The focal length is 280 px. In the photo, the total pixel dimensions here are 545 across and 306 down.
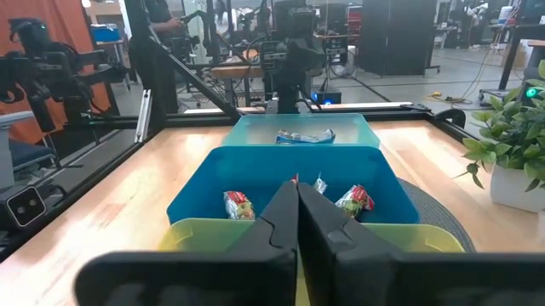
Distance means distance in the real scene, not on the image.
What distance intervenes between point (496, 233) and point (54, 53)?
908 millimetres

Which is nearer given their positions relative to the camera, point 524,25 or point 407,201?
point 407,201

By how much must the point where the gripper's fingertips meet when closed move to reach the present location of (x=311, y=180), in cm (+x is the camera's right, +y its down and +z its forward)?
(5.2, 2.9, 33.5)

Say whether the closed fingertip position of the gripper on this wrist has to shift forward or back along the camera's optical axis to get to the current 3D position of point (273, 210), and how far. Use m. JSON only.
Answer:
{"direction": "back", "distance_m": 0.030}

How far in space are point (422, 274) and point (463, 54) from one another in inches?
251.97

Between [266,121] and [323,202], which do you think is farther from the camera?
[266,121]

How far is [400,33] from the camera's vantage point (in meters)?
5.095

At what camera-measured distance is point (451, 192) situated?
1.357 ft

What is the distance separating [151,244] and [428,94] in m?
4.715

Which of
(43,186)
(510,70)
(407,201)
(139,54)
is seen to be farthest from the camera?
(510,70)

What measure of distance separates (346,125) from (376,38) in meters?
5.399

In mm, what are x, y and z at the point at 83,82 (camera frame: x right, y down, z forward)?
(-523, -191, 752)

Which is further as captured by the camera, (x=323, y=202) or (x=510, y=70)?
(x=510, y=70)

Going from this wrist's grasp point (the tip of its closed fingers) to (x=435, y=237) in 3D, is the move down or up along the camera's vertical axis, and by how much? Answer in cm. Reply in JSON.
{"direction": "down", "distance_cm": 5.8}

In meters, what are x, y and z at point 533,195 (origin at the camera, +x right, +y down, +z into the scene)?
(0.333, 0.057, 0.347)

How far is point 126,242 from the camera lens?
0.346 metres

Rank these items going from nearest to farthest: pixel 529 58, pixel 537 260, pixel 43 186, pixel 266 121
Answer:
pixel 537 260 < pixel 43 186 < pixel 266 121 < pixel 529 58

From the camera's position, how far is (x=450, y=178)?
44.9cm

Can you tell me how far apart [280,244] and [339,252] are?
0.042 feet

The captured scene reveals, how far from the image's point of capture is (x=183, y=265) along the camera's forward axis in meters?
0.034

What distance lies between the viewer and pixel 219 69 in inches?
76.82

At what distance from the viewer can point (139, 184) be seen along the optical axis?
0.483m

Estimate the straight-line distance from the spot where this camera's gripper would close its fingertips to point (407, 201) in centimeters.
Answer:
22.5

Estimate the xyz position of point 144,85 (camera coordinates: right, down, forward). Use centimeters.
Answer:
(-34.0, -17.5, 72.7)

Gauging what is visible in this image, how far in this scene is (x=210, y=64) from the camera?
6.739 ft

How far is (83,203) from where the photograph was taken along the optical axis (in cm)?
43.6

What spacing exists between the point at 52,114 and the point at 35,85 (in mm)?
164
